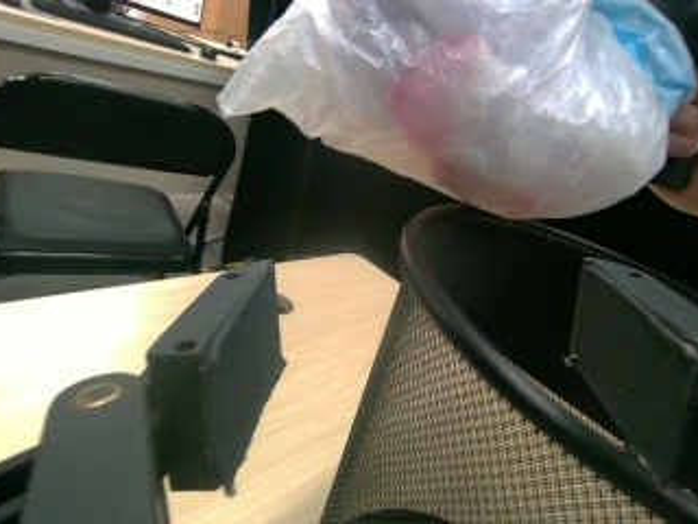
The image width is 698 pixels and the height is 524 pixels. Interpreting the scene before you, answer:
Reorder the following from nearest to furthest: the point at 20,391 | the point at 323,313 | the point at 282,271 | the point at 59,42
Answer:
the point at 20,391 → the point at 323,313 → the point at 282,271 → the point at 59,42

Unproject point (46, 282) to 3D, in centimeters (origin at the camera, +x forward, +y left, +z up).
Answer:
(151.4, 92.4, -6.4)

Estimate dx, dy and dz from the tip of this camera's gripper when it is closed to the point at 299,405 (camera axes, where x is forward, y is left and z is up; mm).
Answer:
(364, 66, -135)

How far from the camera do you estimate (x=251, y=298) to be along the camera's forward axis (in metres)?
0.09

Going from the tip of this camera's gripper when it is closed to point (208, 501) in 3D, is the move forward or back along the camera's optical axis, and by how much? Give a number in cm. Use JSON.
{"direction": "forward", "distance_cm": 24.7}

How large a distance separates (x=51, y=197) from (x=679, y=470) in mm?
1322

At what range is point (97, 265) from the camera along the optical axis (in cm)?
105.1

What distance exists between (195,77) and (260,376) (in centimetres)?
181.3

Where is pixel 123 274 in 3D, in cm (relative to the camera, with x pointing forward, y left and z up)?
(109.7, 50.4, -2.7)

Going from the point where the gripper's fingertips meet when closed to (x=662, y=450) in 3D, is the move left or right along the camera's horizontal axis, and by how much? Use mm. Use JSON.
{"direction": "right", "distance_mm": 31}

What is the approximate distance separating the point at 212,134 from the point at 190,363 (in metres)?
1.03

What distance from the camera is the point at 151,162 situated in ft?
3.35

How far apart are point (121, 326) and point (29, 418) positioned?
13.1 centimetres

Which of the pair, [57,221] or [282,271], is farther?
[57,221]

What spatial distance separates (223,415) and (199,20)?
7.240 ft

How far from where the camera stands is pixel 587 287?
0.10 meters

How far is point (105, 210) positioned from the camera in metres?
1.18

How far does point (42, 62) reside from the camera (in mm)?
1350

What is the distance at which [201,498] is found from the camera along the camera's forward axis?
1.179ft

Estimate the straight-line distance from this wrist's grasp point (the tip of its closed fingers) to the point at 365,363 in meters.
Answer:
0.47

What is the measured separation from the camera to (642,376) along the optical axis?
3.00 inches

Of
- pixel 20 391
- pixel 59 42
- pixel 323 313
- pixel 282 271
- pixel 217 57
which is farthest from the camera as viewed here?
pixel 217 57

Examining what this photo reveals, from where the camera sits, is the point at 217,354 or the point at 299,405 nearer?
the point at 217,354

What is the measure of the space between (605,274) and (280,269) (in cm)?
63.0

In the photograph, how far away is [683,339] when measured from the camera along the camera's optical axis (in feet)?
0.22

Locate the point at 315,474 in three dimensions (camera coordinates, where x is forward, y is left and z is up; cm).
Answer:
(40.9, 2.8, -18.3)
